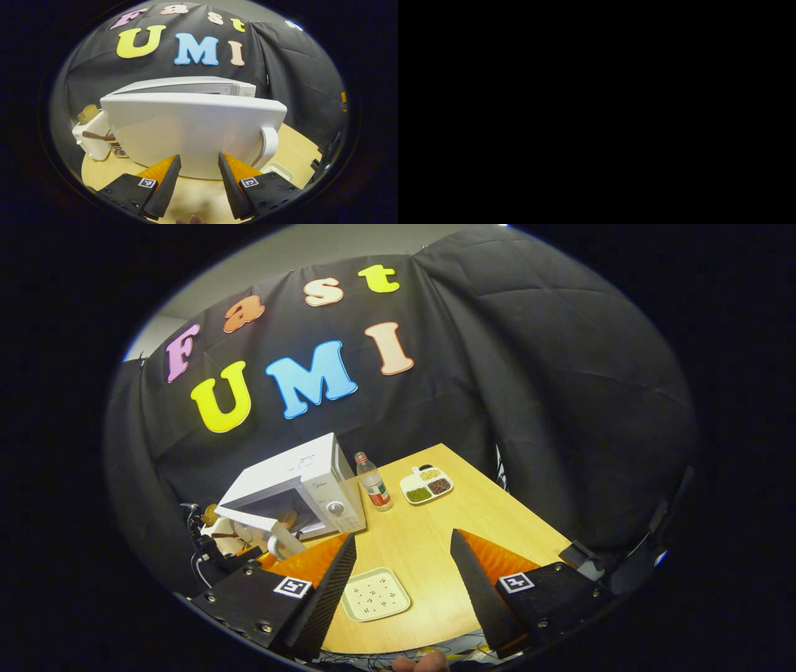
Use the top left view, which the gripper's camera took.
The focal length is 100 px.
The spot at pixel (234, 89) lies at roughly 26 cm from the camera.
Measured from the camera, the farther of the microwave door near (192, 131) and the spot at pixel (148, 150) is the spot at pixel (148, 150).
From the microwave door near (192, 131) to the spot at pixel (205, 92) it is 13 cm.
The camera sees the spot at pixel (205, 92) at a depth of 23 cm.
